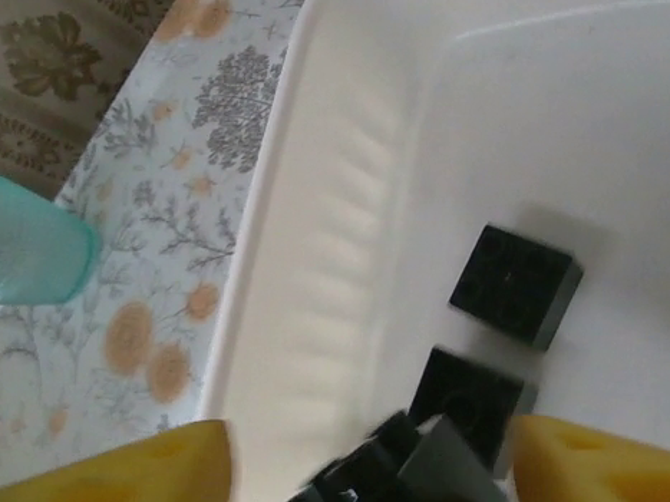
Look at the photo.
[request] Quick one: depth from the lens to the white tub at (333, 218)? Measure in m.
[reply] 0.216 metres
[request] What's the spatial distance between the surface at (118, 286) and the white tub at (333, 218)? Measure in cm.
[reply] 17.0 centimetres
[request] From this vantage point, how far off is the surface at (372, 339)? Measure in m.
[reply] 0.222 metres
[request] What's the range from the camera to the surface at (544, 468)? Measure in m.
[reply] 0.075 metres
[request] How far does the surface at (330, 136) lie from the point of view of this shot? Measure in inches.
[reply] 8.4 inches
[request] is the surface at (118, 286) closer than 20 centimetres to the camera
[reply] no
